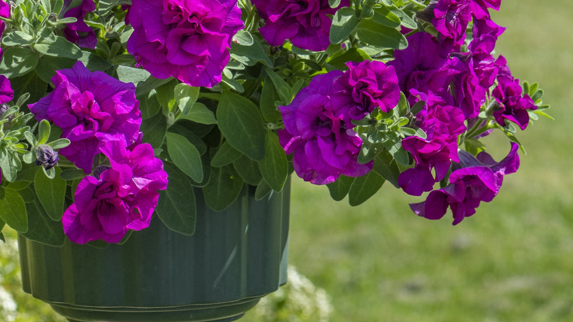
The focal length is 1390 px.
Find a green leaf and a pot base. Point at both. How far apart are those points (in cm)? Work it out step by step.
Green leaf: pixel (241, 125), depth ≈ 113.2 cm
Pot base: pixel (155, 316), depth ≈ 120.1 cm
Difference across the image ≈ 18.1 cm
Depth difference = 120.1 - 113.2 = 6.9 cm
Total distance = sqrt(difference across the image^2 + depth difference^2) = sqrt(18.1^2 + 6.9^2) = 19.4 cm
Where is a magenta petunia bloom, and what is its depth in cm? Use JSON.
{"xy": [184, 27], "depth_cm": 101.7}
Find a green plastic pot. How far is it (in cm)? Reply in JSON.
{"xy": [167, 269], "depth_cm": 118.2}
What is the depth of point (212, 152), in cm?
118.0
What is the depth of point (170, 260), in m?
1.18
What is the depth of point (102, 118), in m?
1.02
